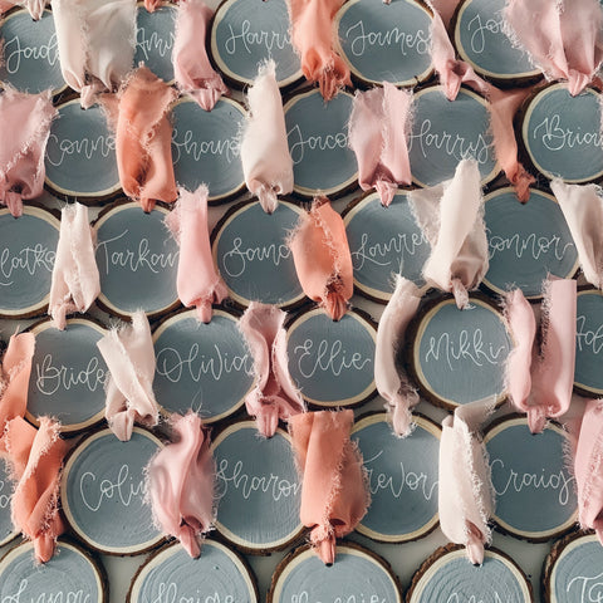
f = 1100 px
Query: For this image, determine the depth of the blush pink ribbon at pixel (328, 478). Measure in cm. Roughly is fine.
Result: 59cm
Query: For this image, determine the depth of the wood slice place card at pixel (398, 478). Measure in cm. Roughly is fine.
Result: 61cm
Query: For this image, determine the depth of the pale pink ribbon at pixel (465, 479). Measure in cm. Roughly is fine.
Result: 59cm
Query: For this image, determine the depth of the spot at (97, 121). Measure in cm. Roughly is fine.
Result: 65cm
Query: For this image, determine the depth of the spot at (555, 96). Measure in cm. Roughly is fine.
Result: 65cm
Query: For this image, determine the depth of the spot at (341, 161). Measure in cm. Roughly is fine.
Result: 64cm
